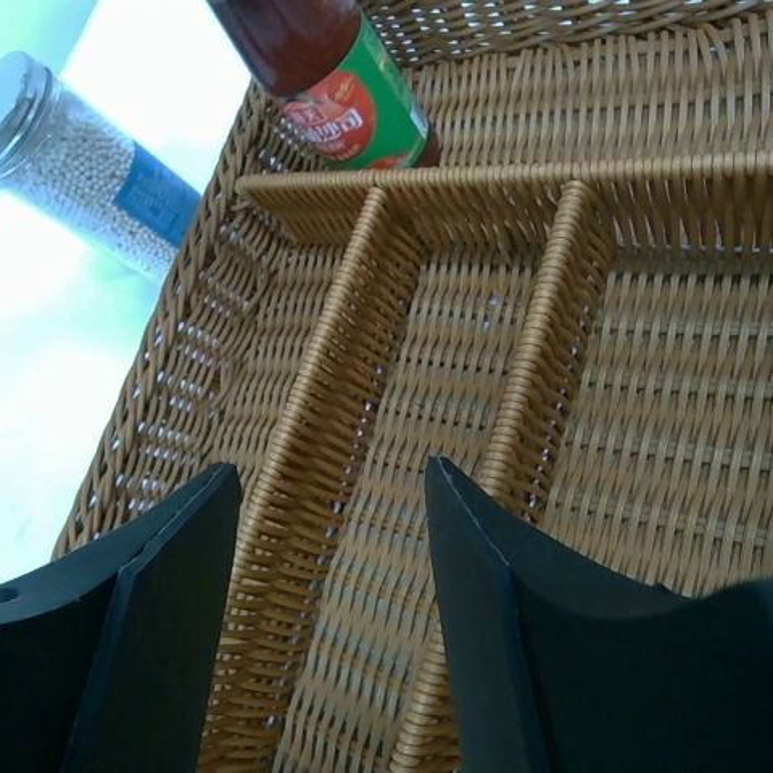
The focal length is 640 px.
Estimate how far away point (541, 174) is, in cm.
22.2
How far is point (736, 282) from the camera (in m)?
0.23
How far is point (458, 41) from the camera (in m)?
0.33
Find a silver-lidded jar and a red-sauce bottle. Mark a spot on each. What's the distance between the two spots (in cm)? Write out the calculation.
Silver-lidded jar: pixel (29, 136), depth ≈ 27.9 cm
Red-sauce bottle: pixel (311, 52), depth ≈ 24.9 cm
Difference in the image plane ≈ 12.9 cm
Depth difference = 27.9 − 24.9 = 3.0 cm
Distance = √(difference in the image plane² + depth difference²) = √(12.9² + 3.0²) = 13.2 cm
